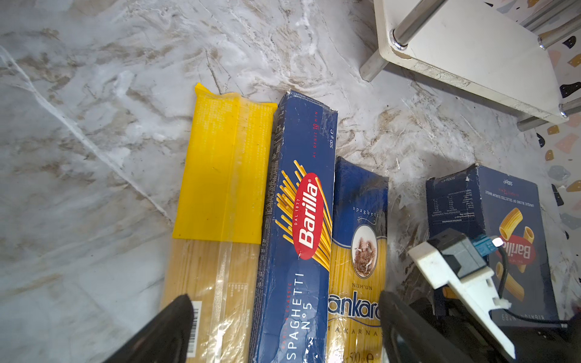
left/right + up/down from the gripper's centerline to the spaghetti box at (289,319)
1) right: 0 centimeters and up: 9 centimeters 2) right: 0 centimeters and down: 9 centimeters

2) right: 0 centimeters and down: 9 centimeters

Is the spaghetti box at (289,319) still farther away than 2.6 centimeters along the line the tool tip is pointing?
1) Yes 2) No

1) Yes

